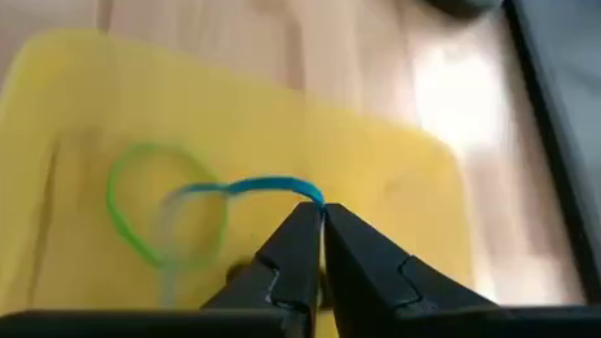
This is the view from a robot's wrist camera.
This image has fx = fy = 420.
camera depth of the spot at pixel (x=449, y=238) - 7.6 in
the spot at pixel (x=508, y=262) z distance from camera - 11.6 in
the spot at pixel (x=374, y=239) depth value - 3.4 in
